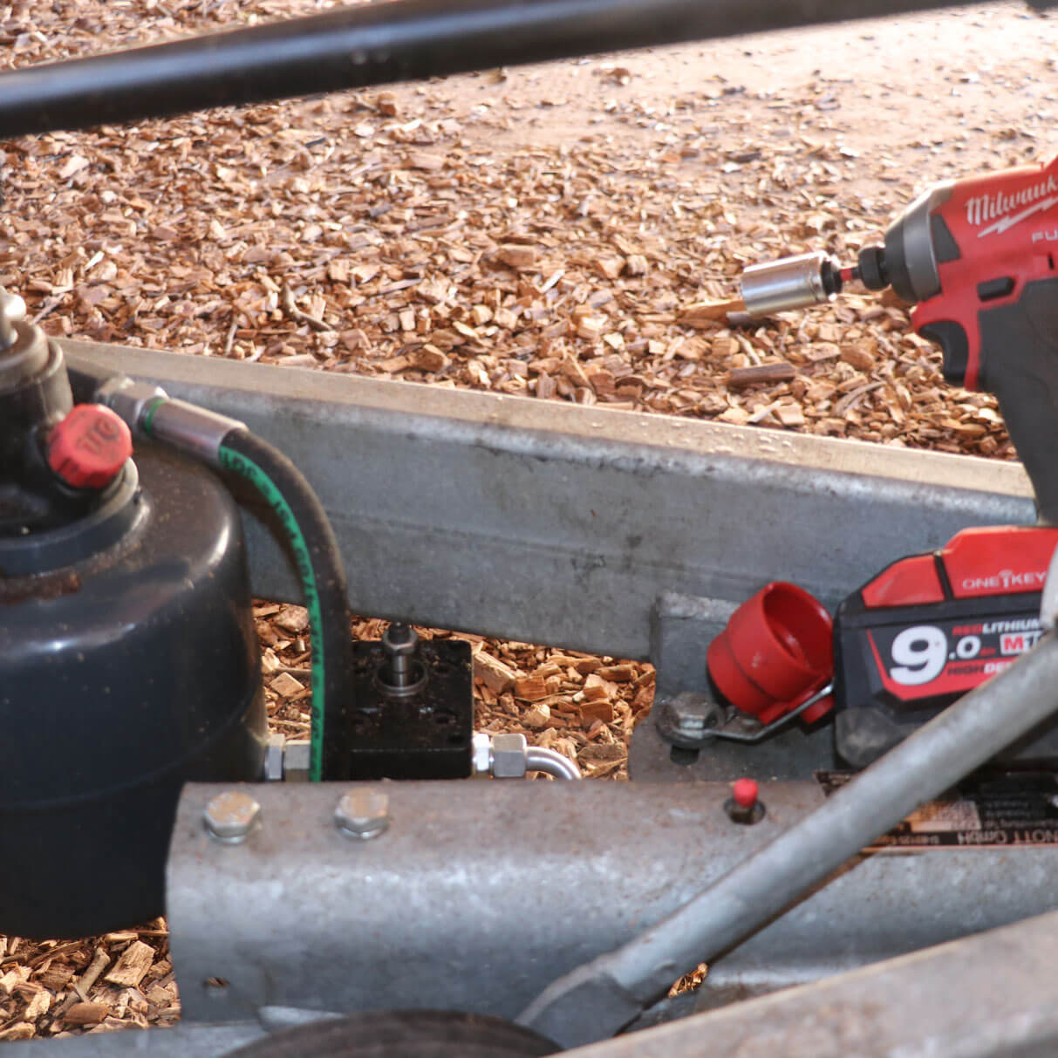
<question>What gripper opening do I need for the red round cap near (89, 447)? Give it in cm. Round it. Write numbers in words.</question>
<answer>three centimetres</answer>
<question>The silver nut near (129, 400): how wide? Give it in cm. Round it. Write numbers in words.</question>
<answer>two centimetres</answer>
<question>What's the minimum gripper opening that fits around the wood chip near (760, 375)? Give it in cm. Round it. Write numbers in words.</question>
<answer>one centimetre</answer>
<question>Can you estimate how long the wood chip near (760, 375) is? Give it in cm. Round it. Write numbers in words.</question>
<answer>four centimetres</answer>
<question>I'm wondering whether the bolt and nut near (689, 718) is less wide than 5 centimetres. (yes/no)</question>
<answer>yes</answer>
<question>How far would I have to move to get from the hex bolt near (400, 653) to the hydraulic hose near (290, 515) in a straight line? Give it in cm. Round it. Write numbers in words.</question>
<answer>ten centimetres</answer>
